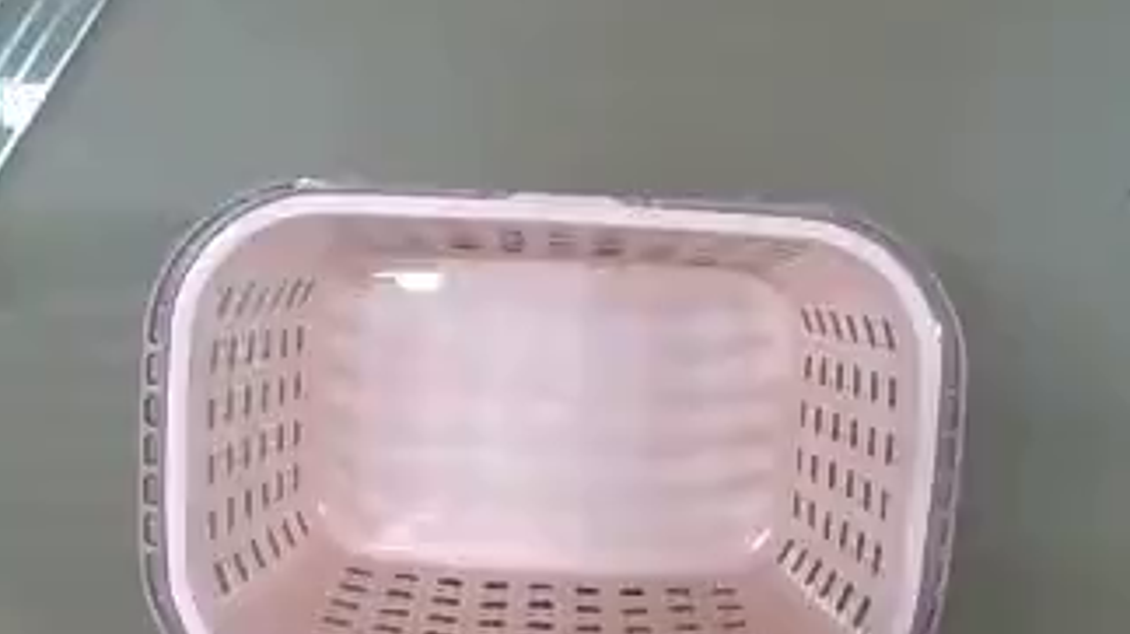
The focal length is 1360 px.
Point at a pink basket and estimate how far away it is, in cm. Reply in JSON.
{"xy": [568, 460], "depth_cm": 67.1}
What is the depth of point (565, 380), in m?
0.664
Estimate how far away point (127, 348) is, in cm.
66.6
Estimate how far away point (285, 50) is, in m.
0.643
